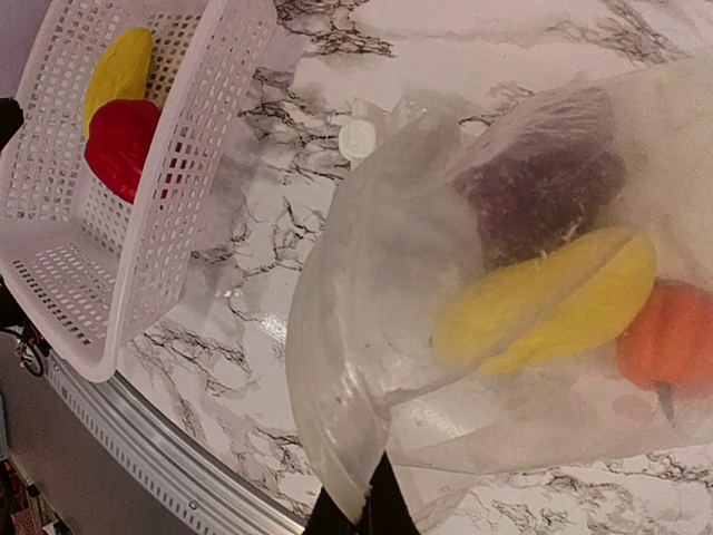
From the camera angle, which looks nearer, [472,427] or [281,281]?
[472,427]

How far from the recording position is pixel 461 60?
23.2cm

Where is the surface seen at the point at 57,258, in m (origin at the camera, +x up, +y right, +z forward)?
(0.007, -0.305, 0.325)

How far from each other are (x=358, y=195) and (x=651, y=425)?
0.908 ft

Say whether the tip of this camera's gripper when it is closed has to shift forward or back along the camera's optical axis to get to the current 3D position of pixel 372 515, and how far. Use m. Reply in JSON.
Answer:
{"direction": "back", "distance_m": 0.031}

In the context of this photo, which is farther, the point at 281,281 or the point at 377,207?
the point at 281,281

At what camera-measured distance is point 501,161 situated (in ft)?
0.748

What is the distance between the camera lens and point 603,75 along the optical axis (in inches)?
7.83

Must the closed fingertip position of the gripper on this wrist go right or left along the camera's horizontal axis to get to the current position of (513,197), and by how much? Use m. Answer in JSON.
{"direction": "right", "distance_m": 0.105}

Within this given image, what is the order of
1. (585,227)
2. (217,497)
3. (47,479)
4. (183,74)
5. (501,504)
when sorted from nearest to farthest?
1. (183,74)
2. (585,227)
3. (501,504)
4. (217,497)
5. (47,479)

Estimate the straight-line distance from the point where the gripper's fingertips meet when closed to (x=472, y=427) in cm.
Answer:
19.0

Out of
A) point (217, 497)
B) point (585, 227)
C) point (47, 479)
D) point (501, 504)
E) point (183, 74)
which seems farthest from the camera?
point (47, 479)

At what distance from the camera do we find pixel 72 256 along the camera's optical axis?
33.8 cm

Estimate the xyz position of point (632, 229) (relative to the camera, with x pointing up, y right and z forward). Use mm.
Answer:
(23, 183, 200)

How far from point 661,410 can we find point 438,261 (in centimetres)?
20.5

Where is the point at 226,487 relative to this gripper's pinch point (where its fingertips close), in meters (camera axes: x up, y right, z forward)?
(-0.170, -0.121, 0.233)

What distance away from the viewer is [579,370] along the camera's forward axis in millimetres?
221

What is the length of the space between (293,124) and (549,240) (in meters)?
0.199

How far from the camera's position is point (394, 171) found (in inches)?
10.02

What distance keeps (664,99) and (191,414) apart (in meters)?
0.470

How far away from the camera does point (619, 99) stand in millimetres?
195

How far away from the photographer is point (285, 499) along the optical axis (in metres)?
0.303

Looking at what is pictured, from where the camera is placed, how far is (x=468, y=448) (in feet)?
0.825

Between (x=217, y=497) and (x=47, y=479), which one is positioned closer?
(x=217, y=497)

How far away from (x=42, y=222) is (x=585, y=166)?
51.0 centimetres

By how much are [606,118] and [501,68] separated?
0.258ft

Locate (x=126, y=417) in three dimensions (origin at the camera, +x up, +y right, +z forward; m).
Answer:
(-0.177, -0.255, 0.371)
